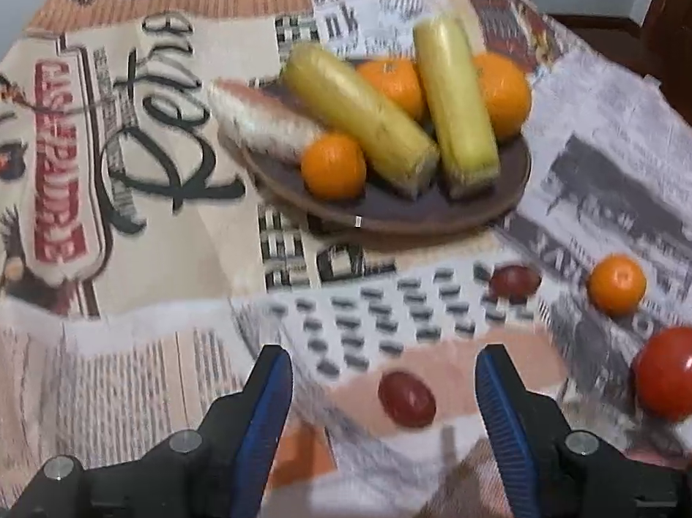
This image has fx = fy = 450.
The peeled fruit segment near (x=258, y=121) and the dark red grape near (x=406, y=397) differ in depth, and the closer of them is the dark red grape.
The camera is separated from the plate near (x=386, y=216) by 24.2 centimetres.
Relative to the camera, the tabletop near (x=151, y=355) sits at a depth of 19.3 centimetres.
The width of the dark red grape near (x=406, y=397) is 2.4 centimetres.
